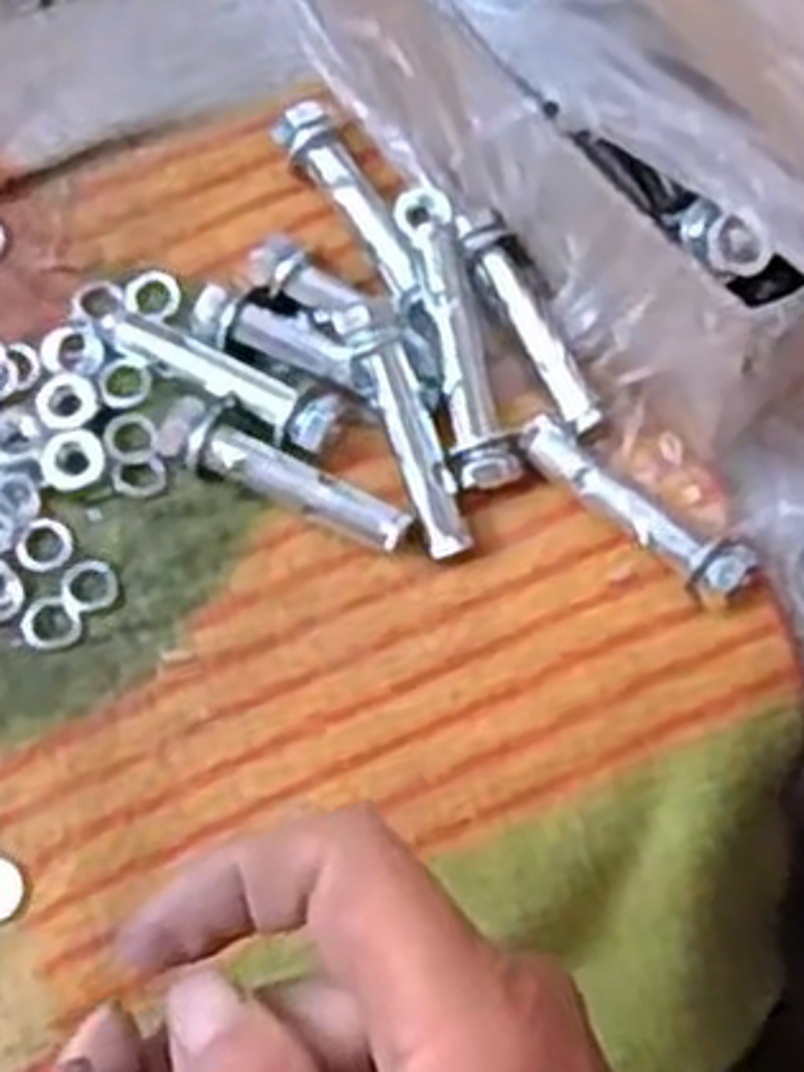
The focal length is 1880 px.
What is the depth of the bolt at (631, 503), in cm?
40.1
